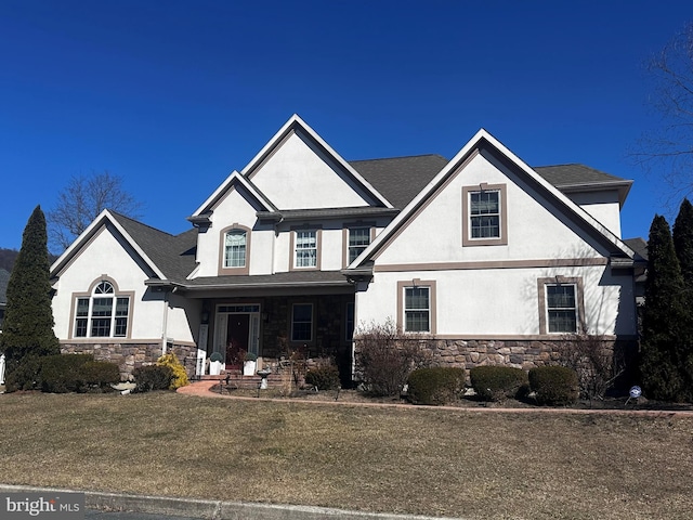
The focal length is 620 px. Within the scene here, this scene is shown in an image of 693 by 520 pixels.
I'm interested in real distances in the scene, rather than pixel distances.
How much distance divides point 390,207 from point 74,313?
38.5 ft

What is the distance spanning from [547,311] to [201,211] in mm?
12674

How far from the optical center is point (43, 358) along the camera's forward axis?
1895 cm

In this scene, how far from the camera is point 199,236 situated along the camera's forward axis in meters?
22.9

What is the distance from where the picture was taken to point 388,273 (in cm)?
1853

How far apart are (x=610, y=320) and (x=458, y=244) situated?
458 centimetres

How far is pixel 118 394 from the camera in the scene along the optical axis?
57.4 feet

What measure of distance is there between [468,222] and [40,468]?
496 inches

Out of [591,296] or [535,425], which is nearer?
[535,425]

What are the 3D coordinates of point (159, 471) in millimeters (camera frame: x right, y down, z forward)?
(-2942, 3334, 9711)

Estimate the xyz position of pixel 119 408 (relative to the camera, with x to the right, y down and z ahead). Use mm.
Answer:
(-5541, 3637, 15062)

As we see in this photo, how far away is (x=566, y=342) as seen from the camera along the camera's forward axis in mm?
16625

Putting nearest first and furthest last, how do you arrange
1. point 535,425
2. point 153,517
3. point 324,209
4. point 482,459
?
point 153,517, point 482,459, point 535,425, point 324,209

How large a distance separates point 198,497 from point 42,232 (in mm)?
14958

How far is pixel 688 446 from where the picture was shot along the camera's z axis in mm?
10500

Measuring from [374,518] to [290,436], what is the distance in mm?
4381

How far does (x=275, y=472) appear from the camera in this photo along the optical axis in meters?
9.46

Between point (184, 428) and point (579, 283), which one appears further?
point (579, 283)

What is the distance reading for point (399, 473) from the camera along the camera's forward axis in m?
9.27

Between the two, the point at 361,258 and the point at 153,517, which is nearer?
the point at 153,517

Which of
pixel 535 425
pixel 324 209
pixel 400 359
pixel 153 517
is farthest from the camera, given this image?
pixel 324 209

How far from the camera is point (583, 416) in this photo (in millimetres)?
12484

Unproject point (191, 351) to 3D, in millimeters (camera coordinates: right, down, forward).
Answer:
(-5560, 3274, 22062)
